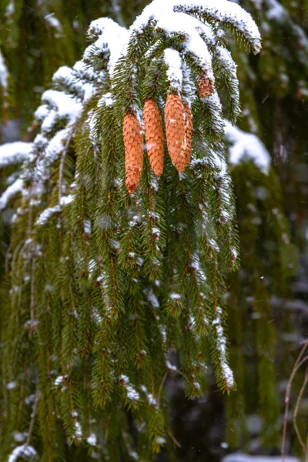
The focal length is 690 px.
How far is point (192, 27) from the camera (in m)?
1.110
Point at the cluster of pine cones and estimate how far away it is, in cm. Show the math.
Pixel: (157, 135)
Edges: (126, 186), (208, 78)
Size in pixels = sqrt((208 - 126)^2 + (186 - 78)^2) = 136 px
Physical size: about 20.9 cm
Distance = focal length * physical size / size in pixels = 690 * 20.9 / 136 = 106.0 cm
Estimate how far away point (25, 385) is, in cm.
159.4
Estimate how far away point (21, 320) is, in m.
1.590
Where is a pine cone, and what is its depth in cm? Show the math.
Pixel: (132, 152)
Edges: (132, 114), (133, 192)
Size in pixels = sqrt((133 - 132)^2 + (192 - 114)^2) = 78 px
Physical size: about 12.1 cm
Distance = focal length * physical size / size in pixels = 690 * 12.1 / 78 = 107.0 cm
